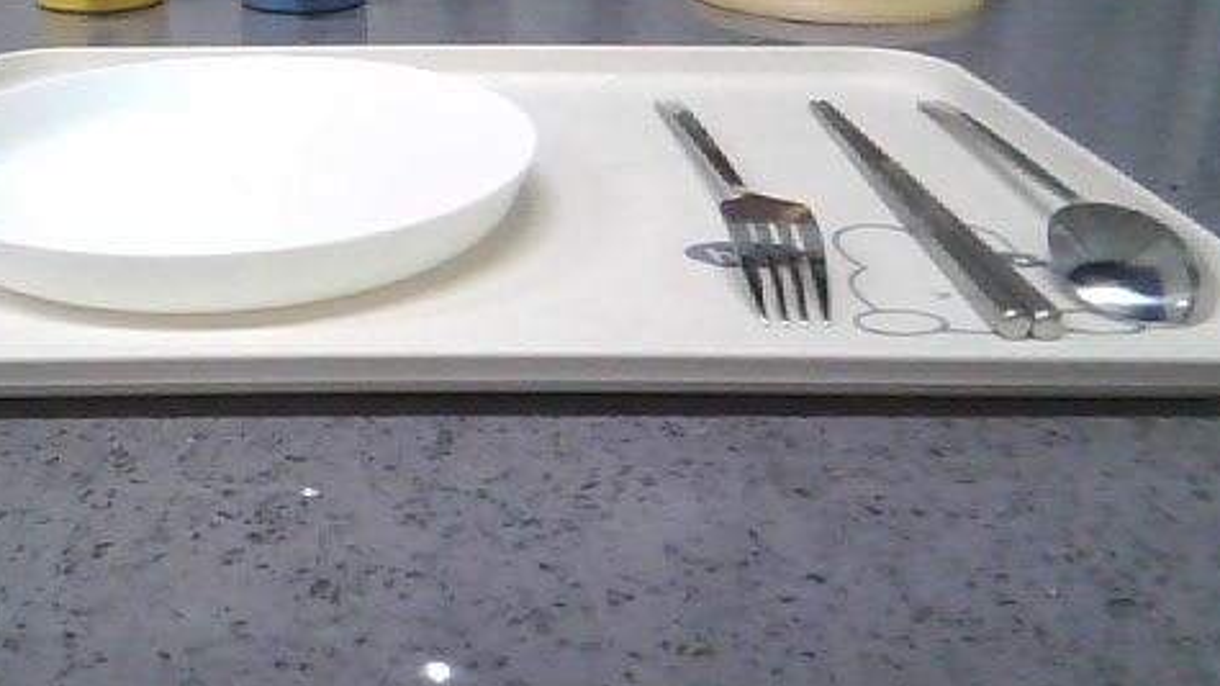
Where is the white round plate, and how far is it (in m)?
(29, 168), 0.408 m
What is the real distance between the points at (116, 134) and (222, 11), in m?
0.368
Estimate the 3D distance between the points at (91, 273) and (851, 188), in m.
0.233
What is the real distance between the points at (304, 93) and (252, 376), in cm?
21.1
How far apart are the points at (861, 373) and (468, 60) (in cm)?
27.5
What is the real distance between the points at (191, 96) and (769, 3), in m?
0.318
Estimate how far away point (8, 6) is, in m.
0.784
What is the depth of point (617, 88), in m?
0.502
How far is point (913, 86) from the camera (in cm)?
49.2
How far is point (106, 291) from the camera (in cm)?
29.6
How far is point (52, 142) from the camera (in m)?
0.420
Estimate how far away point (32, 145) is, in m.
0.414
